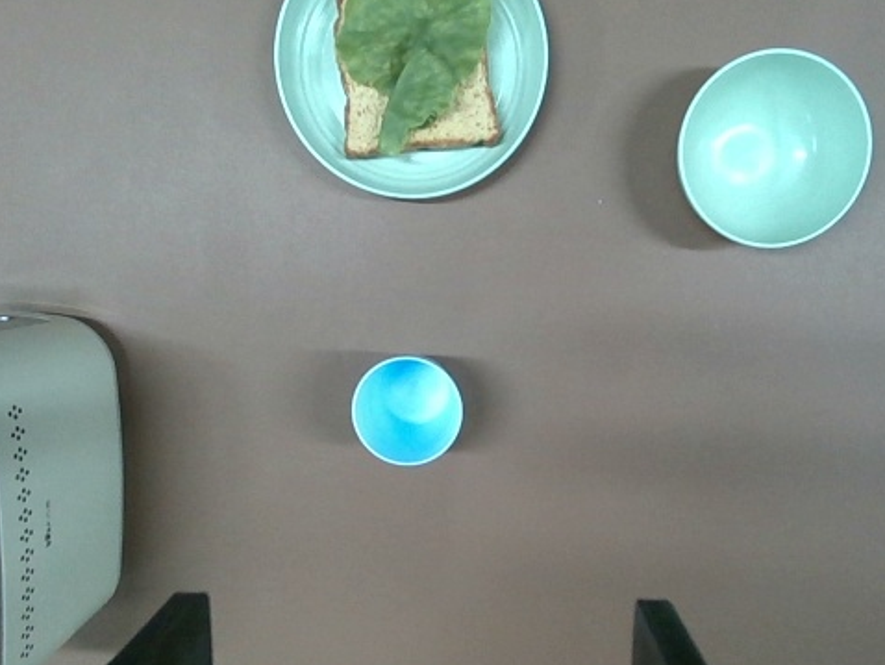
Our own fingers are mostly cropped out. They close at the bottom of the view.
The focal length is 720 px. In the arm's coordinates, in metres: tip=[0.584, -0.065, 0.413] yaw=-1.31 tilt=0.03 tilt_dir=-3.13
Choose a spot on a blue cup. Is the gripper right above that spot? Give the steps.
Blue cup: pixel (408, 404)
Going straight down, the gripper lands at: (460, 385)
Offset right in the image ~ -0.042 m
Offset up in the image ~ -0.015 m
Image right, in the arm's axes = (cos(yaw), sin(yaw)) = (cos(-1.31), sin(-1.31)) = (0.258, -0.966)
Image up, in the arm's axes = (-sin(yaw), cos(yaw)) = (0.966, 0.258)
Move = offset right * image right + offset up * image up = -0.042 * (0.258, -0.966) + (-0.015) * (0.966, 0.258) = (-0.025, 0.037) m
Goal = tip + move = (0.584, -0.065) + (-0.025, 0.037) = (0.559, -0.028) m
Length of the move = sqrt((-0.025)**2 + 0.037**2) = 0.045 m
Lined up (within 0.02 m)? 0.045 >= 0.02, so no
